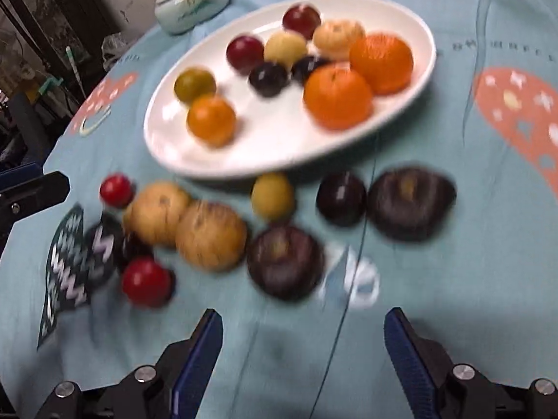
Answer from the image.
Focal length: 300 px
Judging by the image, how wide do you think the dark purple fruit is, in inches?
1.6 inches.
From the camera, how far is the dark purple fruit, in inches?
5.8 inches.
